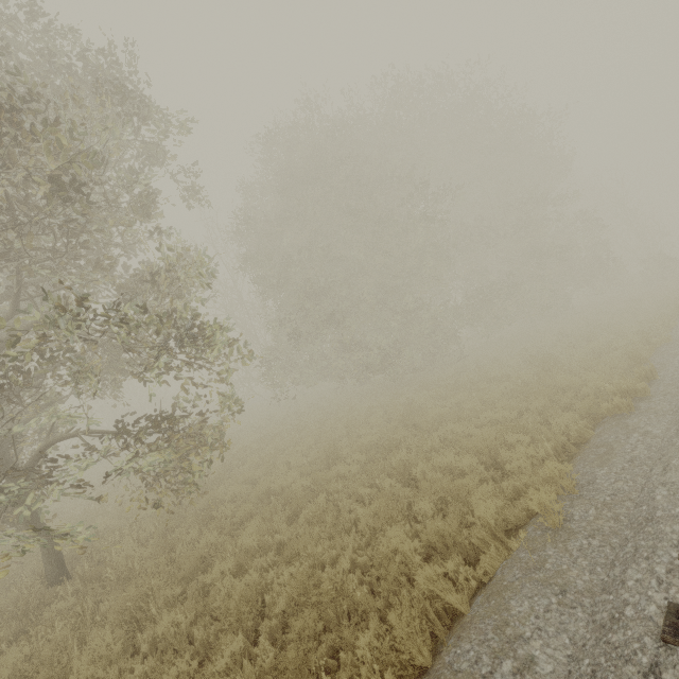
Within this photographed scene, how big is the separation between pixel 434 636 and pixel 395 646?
28.8 inches

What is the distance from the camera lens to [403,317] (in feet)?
58.6

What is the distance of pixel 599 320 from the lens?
18266 millimetres

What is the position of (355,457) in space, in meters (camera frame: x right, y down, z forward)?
(0.46, 3.33, 9.56)

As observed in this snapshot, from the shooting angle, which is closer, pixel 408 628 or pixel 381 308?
pixel 408 628

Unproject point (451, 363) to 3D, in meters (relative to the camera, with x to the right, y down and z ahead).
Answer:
(6.23, 1.33, 18.89)

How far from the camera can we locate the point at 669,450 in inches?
206

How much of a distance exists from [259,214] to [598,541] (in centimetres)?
2124

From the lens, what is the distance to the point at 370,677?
364cm

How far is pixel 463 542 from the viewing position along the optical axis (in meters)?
5.18

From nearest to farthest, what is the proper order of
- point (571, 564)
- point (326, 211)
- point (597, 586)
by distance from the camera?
point (597, 586), point (571, 564), point (326, 211)

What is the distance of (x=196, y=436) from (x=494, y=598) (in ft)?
23.7

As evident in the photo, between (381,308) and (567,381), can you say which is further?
(381,308)

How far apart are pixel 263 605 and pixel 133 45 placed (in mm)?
13312

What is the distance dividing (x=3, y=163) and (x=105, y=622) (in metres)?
7.77

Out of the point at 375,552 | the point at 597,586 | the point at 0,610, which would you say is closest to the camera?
the point at 597,586

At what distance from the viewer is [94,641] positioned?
5535 mm

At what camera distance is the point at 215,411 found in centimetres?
873

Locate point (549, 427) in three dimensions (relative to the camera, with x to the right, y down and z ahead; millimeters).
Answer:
(5154, 2153, 8352)

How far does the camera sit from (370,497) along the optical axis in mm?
7914

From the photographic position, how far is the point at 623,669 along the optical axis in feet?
8.78

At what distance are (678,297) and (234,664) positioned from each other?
2312cm

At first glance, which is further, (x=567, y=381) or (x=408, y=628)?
(x=567, y=381)
